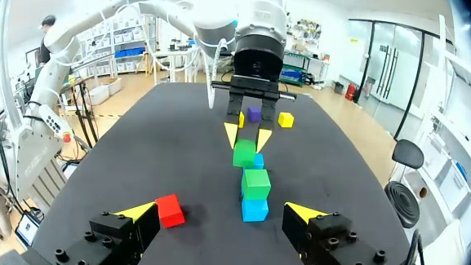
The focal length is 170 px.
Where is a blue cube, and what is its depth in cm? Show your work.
Location: (255, 209)
Edges: (242, 210), (268, 210)
Size in pixels = 268 - 242 = 26 px
True size: about 3.3 cm
Depth = focal length * true size / size in pixels = 170 * 3.3 / 26 = 21.6 cm
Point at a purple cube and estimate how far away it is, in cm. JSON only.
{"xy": [253, 112], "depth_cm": 43.7}
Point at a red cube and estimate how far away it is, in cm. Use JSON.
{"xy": [170, 212], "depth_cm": 19.0}
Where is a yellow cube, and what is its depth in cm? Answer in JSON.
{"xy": [286, 118], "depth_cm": 42.6}
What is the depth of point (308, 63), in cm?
355.3
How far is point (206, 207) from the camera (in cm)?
23.6
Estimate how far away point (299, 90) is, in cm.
328.3
